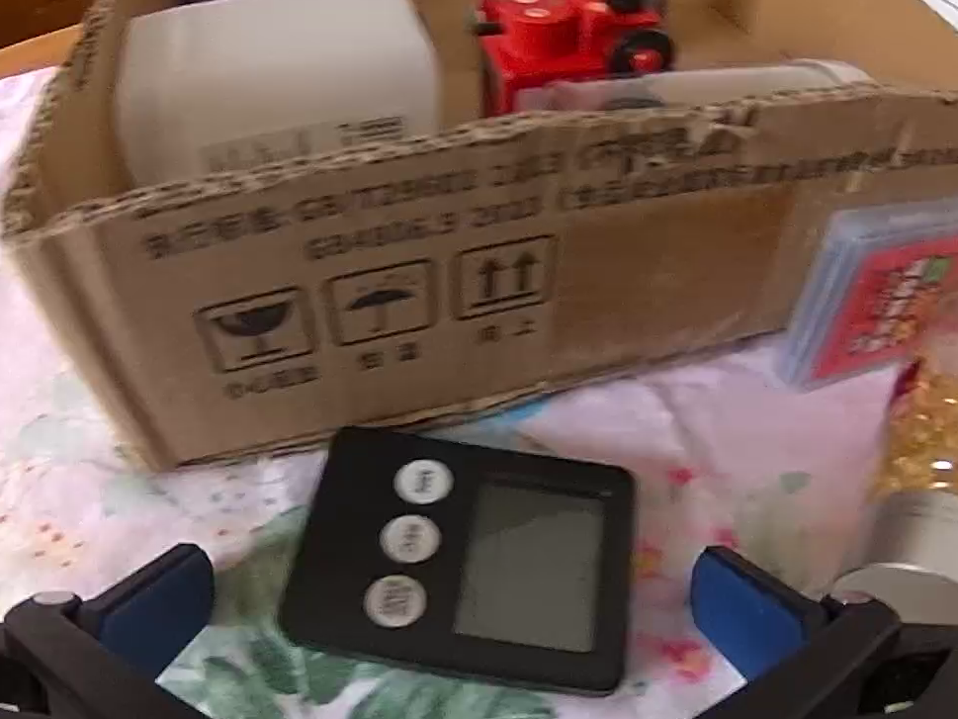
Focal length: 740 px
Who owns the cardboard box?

I can't tell from the photo who owns the box.

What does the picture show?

A gripper with blue pads is near a black device with a blank screen and three round buttons, lying on a floral cloth in front of an open cardboard box that holds a white container and a red toy-like object.

Would you say the black digital timer seen at (463, 563) is wider than 4 cm? (Y/N)

Y

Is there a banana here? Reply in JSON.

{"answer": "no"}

